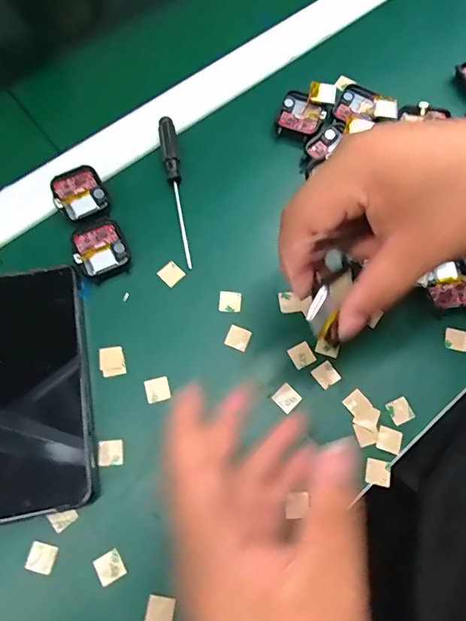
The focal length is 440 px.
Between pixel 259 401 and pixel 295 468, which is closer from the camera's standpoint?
pixel 295 468

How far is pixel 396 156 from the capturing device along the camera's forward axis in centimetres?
19.8

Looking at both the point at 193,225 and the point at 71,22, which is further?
the point at 71,22

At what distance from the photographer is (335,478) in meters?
0.186

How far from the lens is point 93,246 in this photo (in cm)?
32.6

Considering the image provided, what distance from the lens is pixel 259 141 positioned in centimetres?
37.0

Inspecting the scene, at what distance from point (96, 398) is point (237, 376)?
9.5cm

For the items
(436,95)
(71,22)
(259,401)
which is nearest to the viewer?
(259,401)

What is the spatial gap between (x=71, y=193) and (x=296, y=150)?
7.26 inches

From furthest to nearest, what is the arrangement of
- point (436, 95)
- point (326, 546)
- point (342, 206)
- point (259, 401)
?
point (436, 95) → point (259, 401) → point (342, 206) → point (326, 546)

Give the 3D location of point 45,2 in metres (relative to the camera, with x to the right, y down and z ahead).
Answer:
(-0.374, -0.614, 0.879)

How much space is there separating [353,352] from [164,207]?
17.9cm

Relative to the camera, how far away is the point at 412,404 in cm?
30.1

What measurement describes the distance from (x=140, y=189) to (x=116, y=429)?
0.182 metres

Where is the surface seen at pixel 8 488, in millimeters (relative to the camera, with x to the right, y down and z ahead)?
(-134, 106, 263)

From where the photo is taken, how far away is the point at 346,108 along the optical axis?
1.221 ft

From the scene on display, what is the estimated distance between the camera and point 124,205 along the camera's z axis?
1.120ft

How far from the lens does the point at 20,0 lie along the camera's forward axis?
86.6 centimetres

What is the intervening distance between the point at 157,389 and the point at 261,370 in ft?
0.238

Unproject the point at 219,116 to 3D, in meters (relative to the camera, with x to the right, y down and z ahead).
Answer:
(-0.012, -0.164, 0.373)

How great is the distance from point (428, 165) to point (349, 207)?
0.038 meters

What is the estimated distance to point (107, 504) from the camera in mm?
276
